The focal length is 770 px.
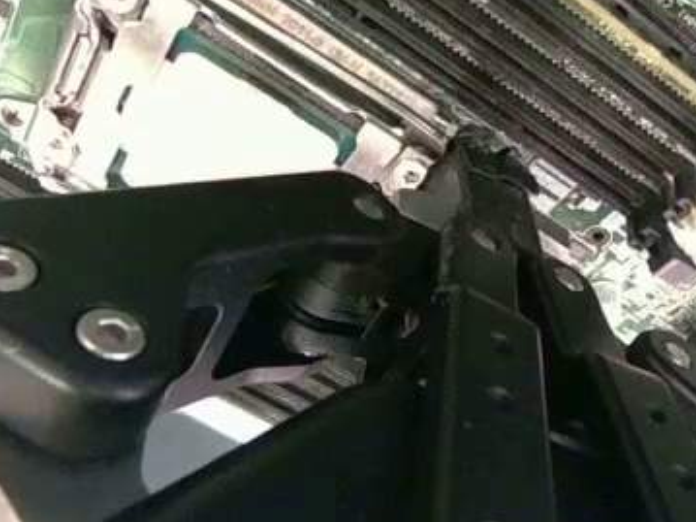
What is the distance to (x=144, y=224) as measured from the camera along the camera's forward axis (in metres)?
0.088

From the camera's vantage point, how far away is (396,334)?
4.43 inches

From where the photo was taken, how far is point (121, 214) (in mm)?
88

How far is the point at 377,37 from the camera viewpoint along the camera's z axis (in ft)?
0.489

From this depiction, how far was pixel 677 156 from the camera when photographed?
15.0 centimetres

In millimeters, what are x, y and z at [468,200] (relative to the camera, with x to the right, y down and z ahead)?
(21, -11, 133)

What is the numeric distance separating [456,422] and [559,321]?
3.9 cm

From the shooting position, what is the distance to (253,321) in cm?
10.8

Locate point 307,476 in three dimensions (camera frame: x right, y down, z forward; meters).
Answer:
(-0.004, 0.020, 0.072)

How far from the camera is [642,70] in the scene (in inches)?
5.53

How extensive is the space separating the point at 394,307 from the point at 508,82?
0.061 meters

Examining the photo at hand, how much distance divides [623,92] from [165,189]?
91 millimetres

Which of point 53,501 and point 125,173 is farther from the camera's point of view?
point 125,173

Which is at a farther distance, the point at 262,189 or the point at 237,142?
the point at 237,142

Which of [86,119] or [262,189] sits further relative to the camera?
[86,119]

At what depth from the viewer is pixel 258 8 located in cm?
15.1
